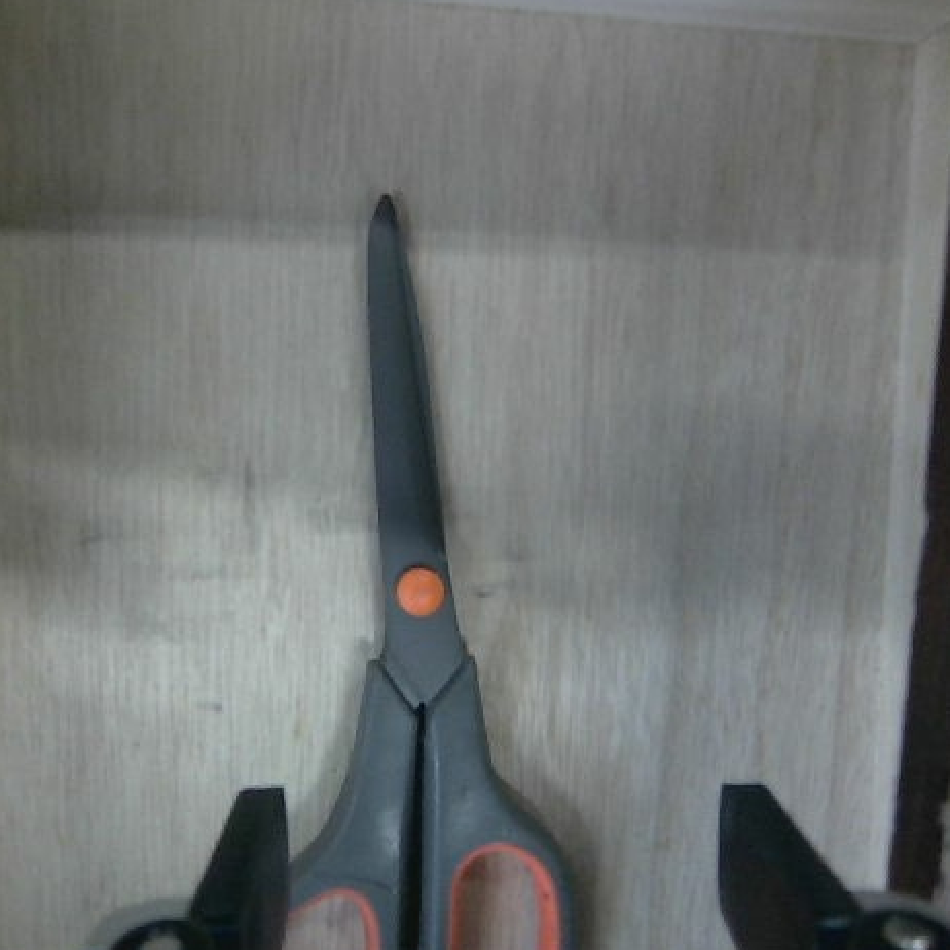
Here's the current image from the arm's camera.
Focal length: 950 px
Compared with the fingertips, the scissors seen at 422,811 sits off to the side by 0.5 inches to the left.
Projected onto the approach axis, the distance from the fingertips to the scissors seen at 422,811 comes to 1.6 inches.
